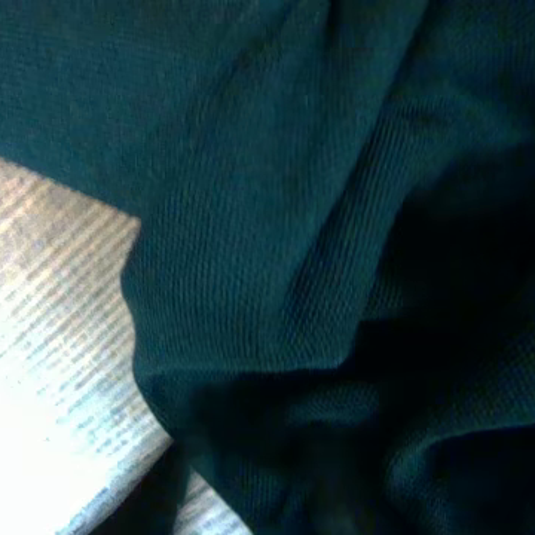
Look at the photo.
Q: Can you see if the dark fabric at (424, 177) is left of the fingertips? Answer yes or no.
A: no
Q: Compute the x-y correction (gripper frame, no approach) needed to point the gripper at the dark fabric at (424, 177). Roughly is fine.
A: Shift 3 centimetres to the right and 5 centimetres up.
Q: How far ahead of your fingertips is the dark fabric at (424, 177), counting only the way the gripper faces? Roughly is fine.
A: 2 centimetres in the pointing direction.
